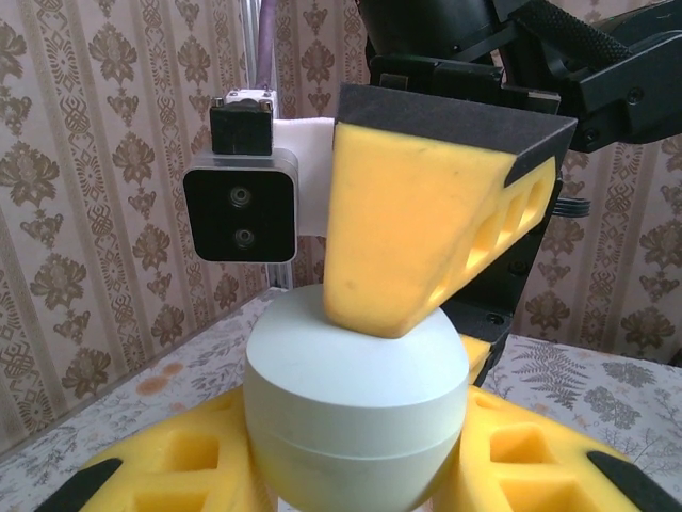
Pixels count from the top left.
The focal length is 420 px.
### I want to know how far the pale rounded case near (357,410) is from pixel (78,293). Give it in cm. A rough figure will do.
61 cm.

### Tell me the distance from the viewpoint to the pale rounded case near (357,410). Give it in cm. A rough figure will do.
6 cm.

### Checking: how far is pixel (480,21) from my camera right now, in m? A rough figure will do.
0.17 m.

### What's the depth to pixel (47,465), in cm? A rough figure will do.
45 cm.

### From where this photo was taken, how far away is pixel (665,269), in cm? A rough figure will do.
59 cm.

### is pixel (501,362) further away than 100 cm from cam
No.

